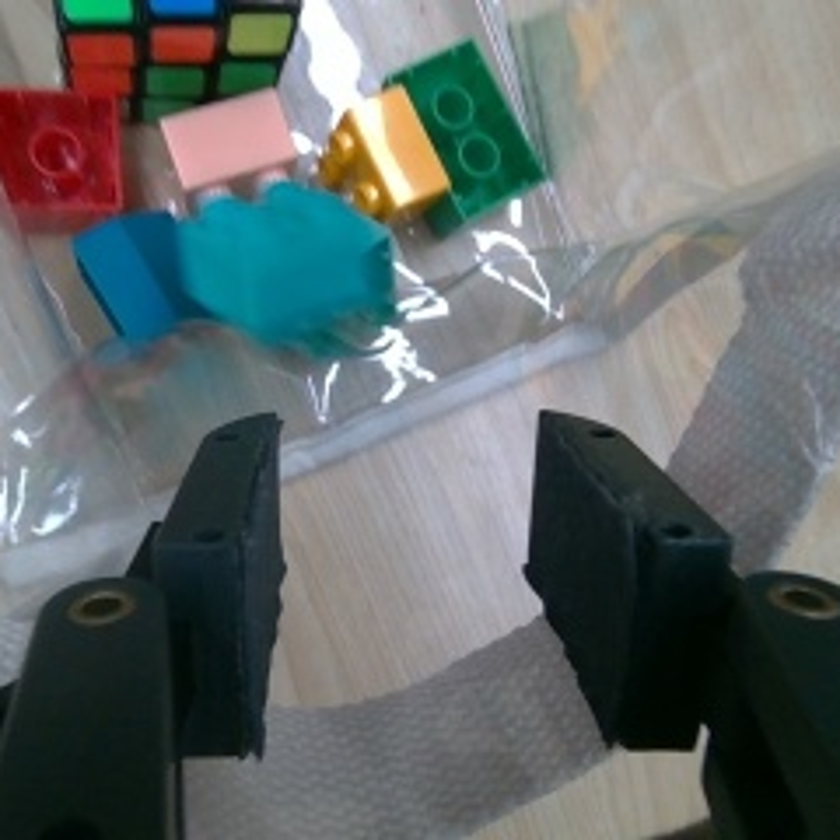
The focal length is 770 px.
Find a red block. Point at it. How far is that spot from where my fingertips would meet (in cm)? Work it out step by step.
Where the fingertips would meet: pixel (406, 464), depth: about 11.2 cm
Red block: pixel (54, 127), depth: about 19.5 cm
Forward = object depth - fingertip depth = 19.5 - 11.2 = 8.3 cm
Right of the fingertips: about -8.4 cm
Down from the fingertips: about -8.2 cm
Straight-line distance = sqrt(forward^2 + right^2 + down^2) = sqrt(8.3^2 + (-8.4)^2 + (-8.2)^2) = 14.4 cm
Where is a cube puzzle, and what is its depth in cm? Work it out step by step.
Position in the image: (169, 54)
Edges: (64, 61), (281, 61)
Apparent size = 281 - 64 = 217 px
Real size: about 5.2 cm
Distance from the camera = focal length * real size / apparent size = 770 * 5.2 / 217 = 18.5 cm
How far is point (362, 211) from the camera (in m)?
0.213
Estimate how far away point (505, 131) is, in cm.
22.7
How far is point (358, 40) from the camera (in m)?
0.240
